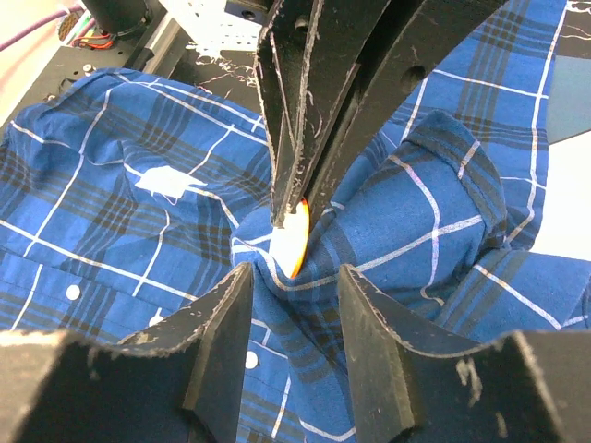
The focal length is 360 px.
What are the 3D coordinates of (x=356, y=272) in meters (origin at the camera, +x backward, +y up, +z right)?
(-0.134, -0.017, 0.021)

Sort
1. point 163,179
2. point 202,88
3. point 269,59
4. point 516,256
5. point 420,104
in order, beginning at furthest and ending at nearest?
1. point 202,88
2. point 420,104
3. point 163,179
4. point 516,256
5. point 269,59

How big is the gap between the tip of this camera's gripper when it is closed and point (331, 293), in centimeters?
2.0

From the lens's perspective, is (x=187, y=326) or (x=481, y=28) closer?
(x=187, y=326)

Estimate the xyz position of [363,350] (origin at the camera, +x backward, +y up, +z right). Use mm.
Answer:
(-92, -32, 16)

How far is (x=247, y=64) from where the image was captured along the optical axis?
40.9 centimetres

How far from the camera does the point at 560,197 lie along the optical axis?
0.29 meters

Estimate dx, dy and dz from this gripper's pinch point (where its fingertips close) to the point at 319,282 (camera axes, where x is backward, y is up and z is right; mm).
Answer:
(-1, -4, 10)

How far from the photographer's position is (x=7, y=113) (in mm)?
421

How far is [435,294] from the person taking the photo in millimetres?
187

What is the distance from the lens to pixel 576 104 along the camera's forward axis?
334mm

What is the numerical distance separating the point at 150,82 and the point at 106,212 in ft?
0.48

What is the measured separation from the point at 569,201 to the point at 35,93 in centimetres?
56.3

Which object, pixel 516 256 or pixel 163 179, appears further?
pixel 163 179

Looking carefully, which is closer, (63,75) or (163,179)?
(163,179)

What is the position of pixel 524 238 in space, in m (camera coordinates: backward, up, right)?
(-0.271, -0.010, 0.171)

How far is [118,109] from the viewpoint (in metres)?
0.37

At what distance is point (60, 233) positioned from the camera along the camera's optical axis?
345mm

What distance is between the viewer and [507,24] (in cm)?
37.2

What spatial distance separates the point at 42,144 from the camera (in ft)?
1.12

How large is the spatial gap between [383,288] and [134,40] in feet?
1.46

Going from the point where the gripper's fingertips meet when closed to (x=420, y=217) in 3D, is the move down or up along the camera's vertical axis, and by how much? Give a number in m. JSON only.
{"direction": "up", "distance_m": 0.023}

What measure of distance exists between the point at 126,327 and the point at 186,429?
26.9 centimetres

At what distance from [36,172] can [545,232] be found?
46.6 cm

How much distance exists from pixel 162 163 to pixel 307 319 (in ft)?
0.80

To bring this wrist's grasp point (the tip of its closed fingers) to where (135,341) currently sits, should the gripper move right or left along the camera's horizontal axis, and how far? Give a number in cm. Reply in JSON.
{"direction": "left", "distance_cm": 3.2}

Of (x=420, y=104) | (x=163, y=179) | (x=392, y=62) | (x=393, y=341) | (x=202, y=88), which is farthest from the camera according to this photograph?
(x=202, y=88)
